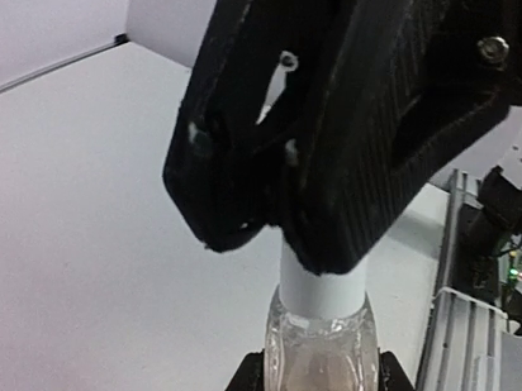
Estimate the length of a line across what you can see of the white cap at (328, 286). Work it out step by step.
True size ≈ 1.6 cm
Edge pixels: (280, 277), (365, 294)
Apparent size = √((365 − 280)² + (294 − 277)²) = 87 px
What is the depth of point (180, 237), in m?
0.468
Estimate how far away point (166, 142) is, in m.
0.601
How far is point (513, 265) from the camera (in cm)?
56.6
